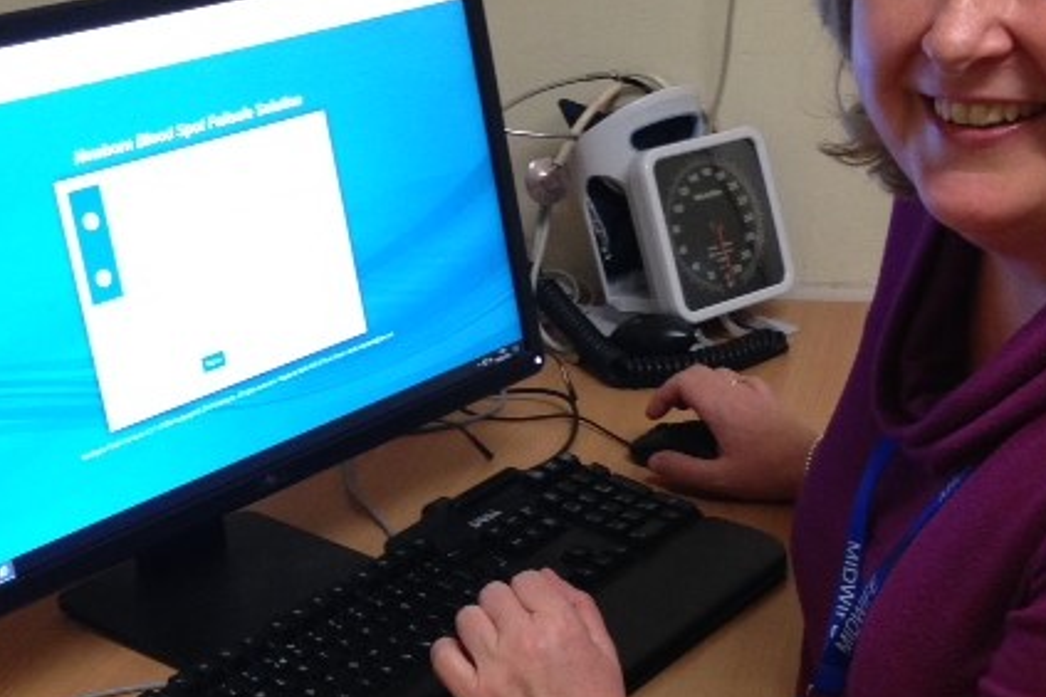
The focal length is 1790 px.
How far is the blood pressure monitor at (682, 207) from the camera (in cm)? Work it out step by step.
Edges: (649, 92), (710, 322)
Actual size ≈ 23.3 cm
Size in pixels = √((710 − 649)² + (322 − 92)²) = 238 px
Distance from the camera = focal length × actual size / size in pixels = 1790 × 23.3 / 238 = 175.2 cm
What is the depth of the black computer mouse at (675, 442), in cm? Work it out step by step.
Edges: (629, 446), (715, 438)
Actual size ≈ 7.2 cm
Size in pixels = √((715 − 629)² + (446 − 438)²) = 86 px
Distance from the camera = focal length × actual size / size in pixels = 1790 × 7.2 / 86 = 149.9 cm
